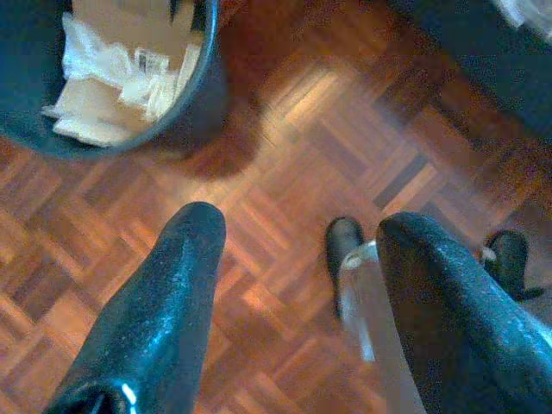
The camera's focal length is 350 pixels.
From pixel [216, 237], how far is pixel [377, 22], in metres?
0.664 m.
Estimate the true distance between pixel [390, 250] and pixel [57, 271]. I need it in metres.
0.708 m.
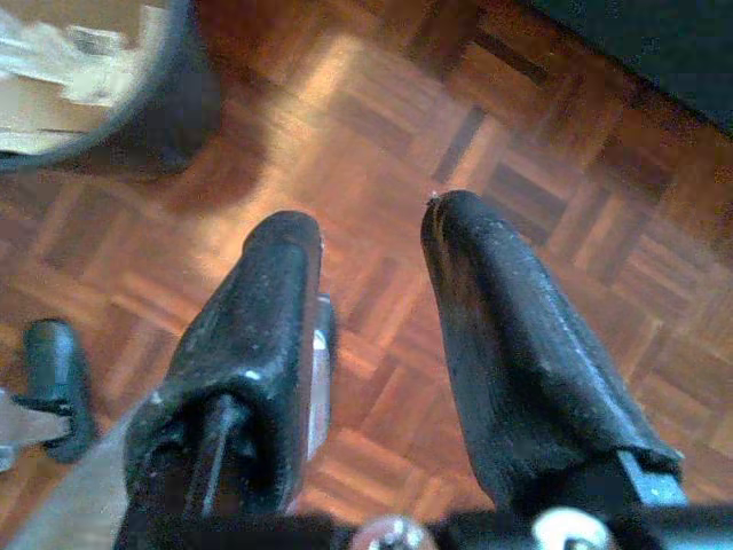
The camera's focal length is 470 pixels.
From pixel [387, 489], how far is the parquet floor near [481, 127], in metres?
0.558 m.
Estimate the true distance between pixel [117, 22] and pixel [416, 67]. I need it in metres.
0.369 m.
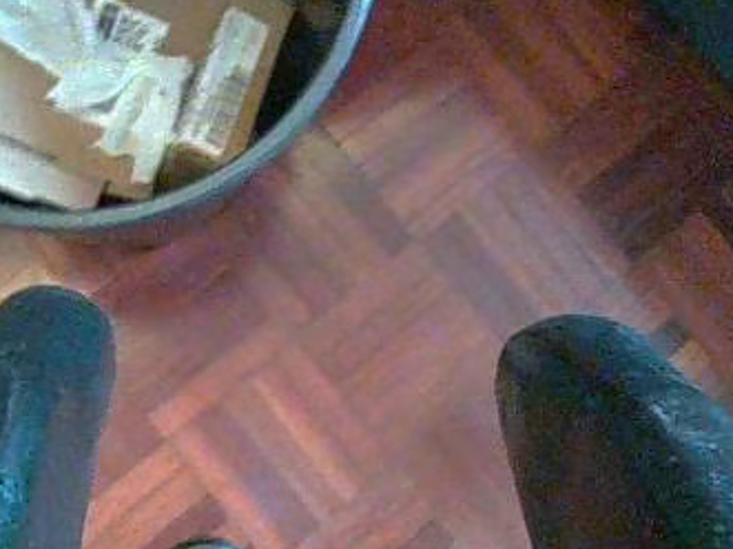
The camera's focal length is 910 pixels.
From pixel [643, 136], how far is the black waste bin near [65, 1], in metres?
0.467 m.
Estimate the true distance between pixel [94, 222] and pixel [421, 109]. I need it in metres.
0.389 m.
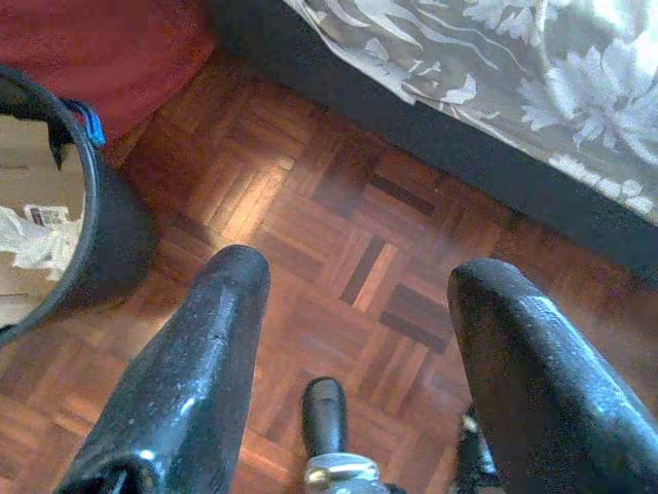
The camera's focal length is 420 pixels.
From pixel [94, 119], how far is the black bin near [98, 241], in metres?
0.128 m.
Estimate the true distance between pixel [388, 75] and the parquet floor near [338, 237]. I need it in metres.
0.278 m.
